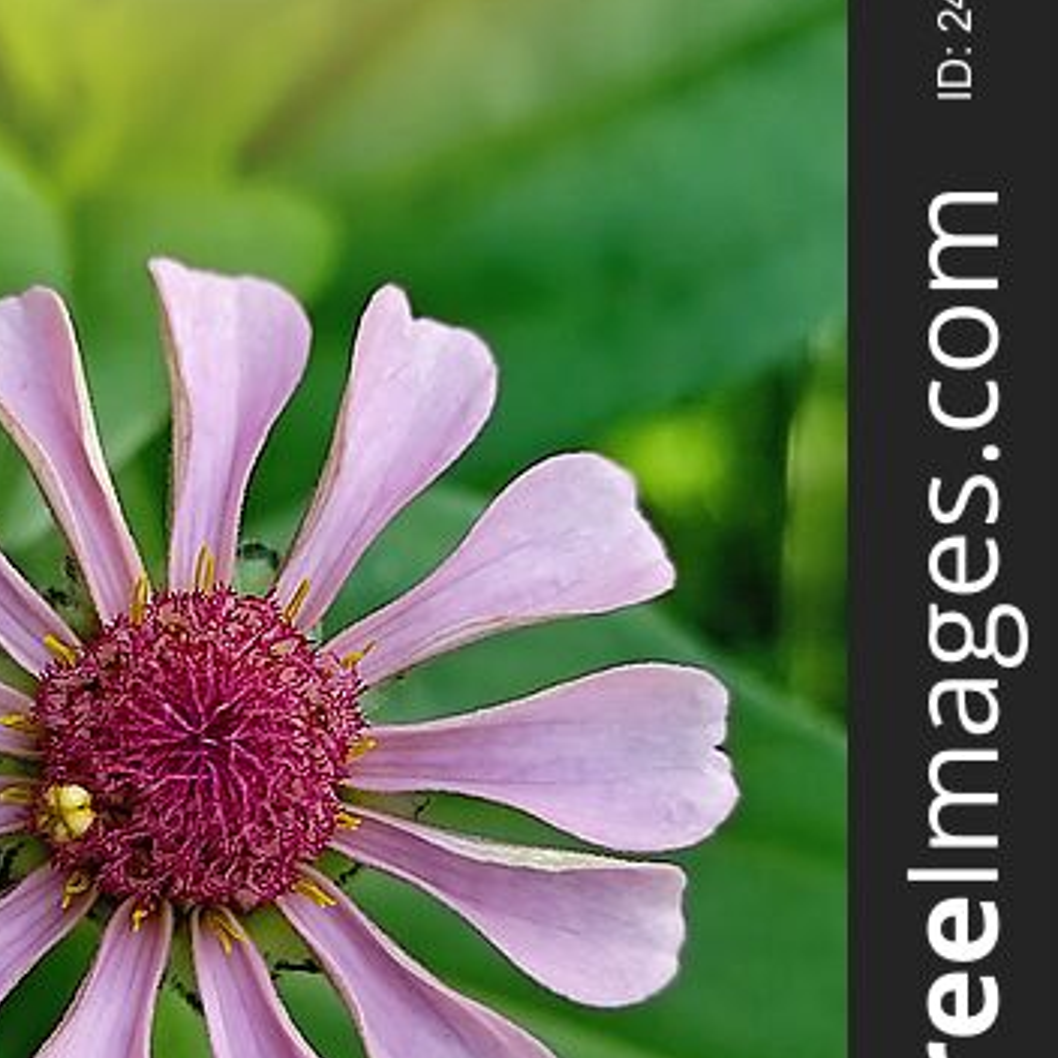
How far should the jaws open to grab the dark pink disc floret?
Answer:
~0.7 in
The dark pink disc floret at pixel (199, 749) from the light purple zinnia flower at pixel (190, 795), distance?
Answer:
~0.1 in
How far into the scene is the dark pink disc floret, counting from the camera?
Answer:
~7.2 in
